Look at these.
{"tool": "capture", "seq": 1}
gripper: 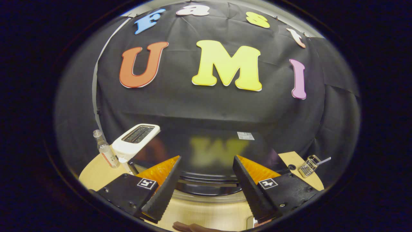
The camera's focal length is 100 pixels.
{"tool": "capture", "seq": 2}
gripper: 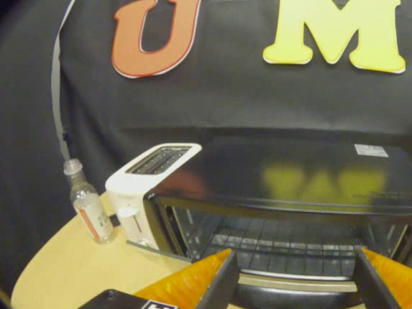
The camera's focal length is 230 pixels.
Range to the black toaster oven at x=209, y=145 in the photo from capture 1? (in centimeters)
It's about 23.1 cm away.
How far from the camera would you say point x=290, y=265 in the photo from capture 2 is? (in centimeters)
Estimated at 28.0 cm.
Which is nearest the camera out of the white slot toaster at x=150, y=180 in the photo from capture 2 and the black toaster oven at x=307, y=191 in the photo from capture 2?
Closer: the black toaster oven
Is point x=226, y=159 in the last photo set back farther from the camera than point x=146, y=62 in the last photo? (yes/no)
No.
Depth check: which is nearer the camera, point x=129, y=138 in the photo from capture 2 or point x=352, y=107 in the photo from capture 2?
It's point x=352, y=107 in the photo from capture 2.
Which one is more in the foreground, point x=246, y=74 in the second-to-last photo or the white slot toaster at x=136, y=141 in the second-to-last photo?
The white slot toaster at x=136, y=141 in the second-to-last photo is closer.
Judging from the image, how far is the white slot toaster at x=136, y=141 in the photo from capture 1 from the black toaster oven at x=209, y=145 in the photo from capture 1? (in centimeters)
I get 22.1 cm.
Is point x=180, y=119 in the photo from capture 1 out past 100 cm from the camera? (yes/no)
No.
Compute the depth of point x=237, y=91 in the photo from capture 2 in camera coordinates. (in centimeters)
The depth is 51.1 cm.
